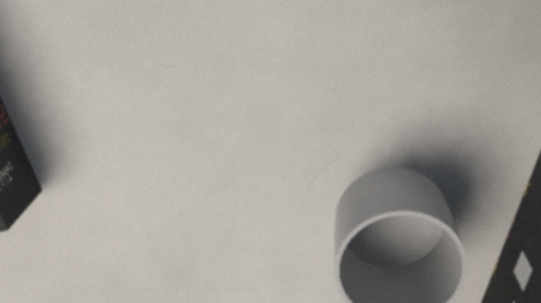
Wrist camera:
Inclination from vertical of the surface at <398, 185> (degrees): 1
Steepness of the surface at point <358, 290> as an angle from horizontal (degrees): 90
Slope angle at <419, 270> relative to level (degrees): 88
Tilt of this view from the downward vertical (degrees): 22
